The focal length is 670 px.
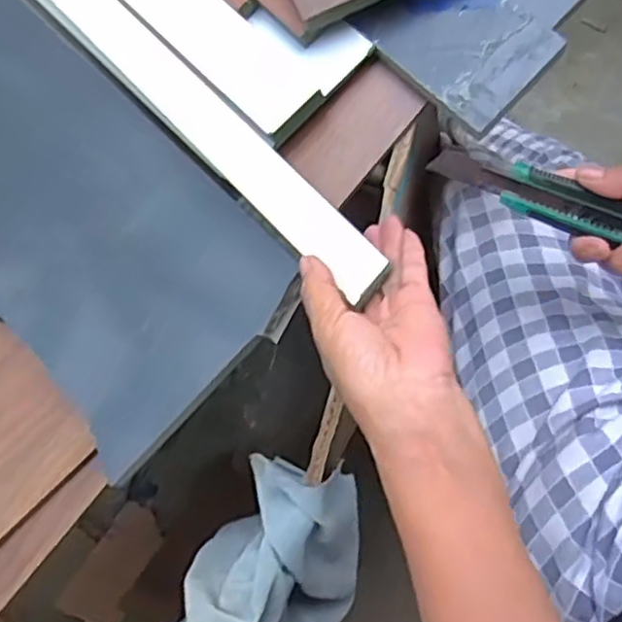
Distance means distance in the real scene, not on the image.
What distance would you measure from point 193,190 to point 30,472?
0.216m

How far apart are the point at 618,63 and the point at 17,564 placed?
1.089m

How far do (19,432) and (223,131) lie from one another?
245 millimetres

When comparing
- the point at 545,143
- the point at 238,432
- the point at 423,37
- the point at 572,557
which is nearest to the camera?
the point at 572,557

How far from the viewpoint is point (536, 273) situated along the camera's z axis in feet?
1.695

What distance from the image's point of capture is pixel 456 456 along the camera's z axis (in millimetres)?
315

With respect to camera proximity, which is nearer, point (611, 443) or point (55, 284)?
point (611, 443)

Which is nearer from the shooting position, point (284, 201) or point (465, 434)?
point (465, 434)

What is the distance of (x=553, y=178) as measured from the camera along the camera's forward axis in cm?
38.7

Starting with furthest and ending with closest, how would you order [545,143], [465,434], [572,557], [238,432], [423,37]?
[238,432], [545,143], [423,37], [572,557], [465,434]

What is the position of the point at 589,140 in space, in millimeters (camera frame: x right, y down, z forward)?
(468, -286, 1040)

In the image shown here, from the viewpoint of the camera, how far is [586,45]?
1.060 m

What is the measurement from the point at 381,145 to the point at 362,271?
13.0 centimetres

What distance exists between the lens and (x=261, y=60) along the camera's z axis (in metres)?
0.481

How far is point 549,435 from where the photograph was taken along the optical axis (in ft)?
1.405

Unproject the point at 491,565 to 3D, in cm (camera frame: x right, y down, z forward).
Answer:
(8.4, 11.5, 31.3)

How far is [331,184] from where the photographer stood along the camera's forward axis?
1.591ft

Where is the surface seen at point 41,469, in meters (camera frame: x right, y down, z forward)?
(-0.174, 0.101, 0.502)

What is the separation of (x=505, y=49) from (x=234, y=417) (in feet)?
1.865

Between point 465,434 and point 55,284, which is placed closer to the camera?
point 465,434

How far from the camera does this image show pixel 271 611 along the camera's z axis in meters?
0.466

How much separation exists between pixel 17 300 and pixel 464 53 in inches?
13.93

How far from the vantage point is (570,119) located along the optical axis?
1.036m
